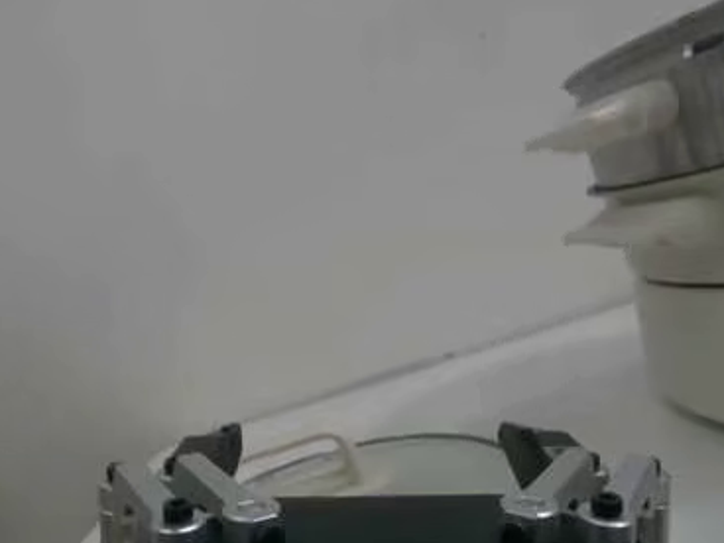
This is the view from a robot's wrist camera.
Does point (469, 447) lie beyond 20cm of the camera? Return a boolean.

true

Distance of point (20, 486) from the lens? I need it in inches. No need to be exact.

29in.

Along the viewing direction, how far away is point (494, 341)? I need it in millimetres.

It's about 725mm away.

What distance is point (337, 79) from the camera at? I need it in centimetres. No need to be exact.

Depth: 70cm.

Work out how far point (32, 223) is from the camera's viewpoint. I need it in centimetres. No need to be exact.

Somewhere near 71cm.

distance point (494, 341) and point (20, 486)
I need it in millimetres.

Best guess: 577mm.

